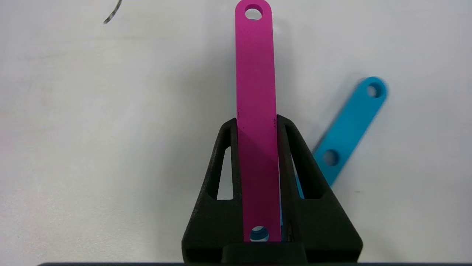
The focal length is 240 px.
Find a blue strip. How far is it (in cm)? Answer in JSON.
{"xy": [350, 125], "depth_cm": 13.9}
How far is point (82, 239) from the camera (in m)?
0.12
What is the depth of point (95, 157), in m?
0.13
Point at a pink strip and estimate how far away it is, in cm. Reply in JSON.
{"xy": [255, 74], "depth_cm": 12.9}
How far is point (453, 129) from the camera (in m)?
0.16
